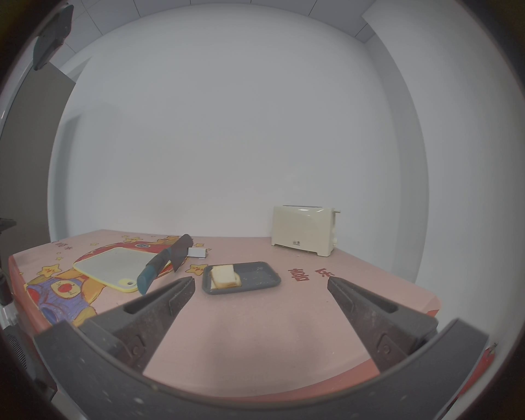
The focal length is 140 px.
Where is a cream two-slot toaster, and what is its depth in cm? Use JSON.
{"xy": [298, 226], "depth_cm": 48.0}
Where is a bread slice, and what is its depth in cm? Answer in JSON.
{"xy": [225, 277], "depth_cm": 25.9}
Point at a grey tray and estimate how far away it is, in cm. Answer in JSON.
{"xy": [257, 274], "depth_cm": 31.3}
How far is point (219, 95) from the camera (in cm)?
59.6
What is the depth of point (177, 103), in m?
0.563
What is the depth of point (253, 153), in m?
0.655
